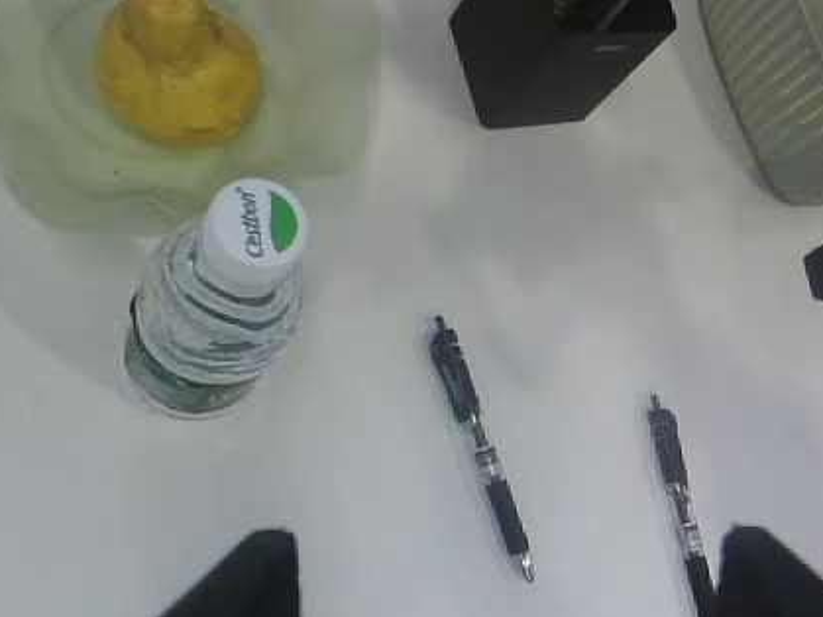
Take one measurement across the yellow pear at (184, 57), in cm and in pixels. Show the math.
Real size ≈ 6.5 cm
Opposite edges: (129, 120), (222, 16)
Size in pixels = √((222 − 129)² + (120 − 16)²) = 140 px
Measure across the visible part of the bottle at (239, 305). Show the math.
Real size ≈ 5.7 cm
Opposite edges: (146, 270), (293, 326)
Size in pixels = √((293 − 146)² + (326 − 270)²) = 157 px
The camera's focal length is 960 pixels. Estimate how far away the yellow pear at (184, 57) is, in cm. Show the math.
Distance from the camera = focal length × real size ÷ size in pixels = 960 × 6.5 ÷ 140 = 44.6 cm
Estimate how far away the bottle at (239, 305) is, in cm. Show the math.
Distance from the camera = focal length × real size ÷ size in pixels = 960 × 5.7 ÷ 157 = 34.9 cm
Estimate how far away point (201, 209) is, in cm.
48.2
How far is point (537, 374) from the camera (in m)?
0.540
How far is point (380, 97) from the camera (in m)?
0.548
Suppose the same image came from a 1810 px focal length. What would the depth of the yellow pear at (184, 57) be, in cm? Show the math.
Distance from the camera = focal length × real size ÷ size in pixels = 1810 × 6.5 ÷ 140 = 84.0 cm
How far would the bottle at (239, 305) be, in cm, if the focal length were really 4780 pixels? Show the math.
Distance from the camera = focal length × real size ÷ size in pixels = 4780 × 5.7 ÷ 157 = 173.5 cm
